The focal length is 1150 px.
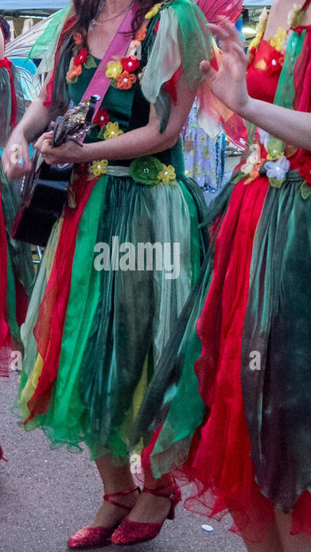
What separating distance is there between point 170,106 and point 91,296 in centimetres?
63

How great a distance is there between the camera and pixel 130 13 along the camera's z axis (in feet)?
11.8

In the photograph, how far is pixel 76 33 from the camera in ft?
12.1

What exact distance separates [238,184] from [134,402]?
85cm

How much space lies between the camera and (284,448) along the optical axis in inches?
109

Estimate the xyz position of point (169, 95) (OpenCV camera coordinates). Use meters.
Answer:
(0.04, -0.55, 3.49)

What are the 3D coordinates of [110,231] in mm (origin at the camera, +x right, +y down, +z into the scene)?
(-138, -139, 3554)

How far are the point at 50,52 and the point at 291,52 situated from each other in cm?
118

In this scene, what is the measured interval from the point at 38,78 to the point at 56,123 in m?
0.64

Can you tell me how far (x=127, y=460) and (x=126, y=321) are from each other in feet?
1.66

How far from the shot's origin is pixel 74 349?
11.5 feet

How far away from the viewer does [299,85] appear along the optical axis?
2.83m

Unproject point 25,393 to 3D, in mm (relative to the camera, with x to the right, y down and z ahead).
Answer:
(-408, 369, 3607)

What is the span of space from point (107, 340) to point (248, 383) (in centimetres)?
81

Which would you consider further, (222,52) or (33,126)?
(33,126)

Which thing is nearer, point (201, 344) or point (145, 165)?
point (201, 344)

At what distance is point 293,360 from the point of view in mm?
2776

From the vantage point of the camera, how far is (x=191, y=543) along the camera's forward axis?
12.7ft

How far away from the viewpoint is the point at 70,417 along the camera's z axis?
11.4 ft

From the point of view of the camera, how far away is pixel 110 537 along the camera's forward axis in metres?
3.83

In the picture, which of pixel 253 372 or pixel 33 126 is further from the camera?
pixel 33 126
